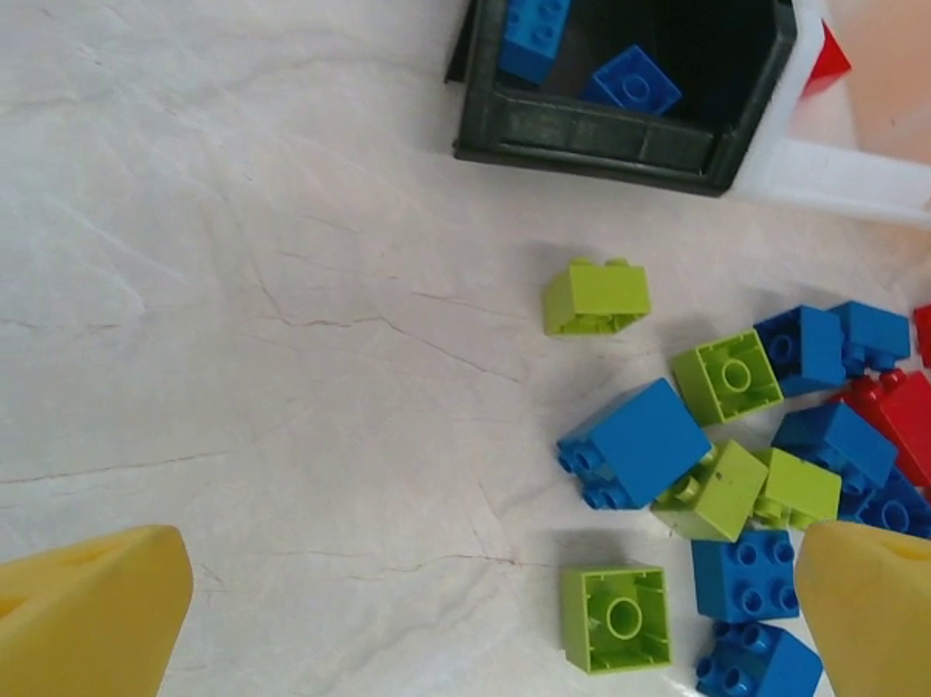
(1) Along the gripper's pointing direction, would the lime brick at x=710, y=504 lie beyond a 9in advance? Answer yes or no.
Solution: no
(2) please estimate depth for the blue brick at x=745, y=576
Measure in inches.
Solution: approx. 8.8in
(3) Tool tip moves 1.7in along its heading. Still short of the blue lego at x=642, y=442 afterwards? Answer yes or no.
Solution: yes
(4) What translation, sideways and vertical only, points the jaws at the blue brick at x=745, y=576? Measure in inches.
Solution: right 3.7in and down 4.3in
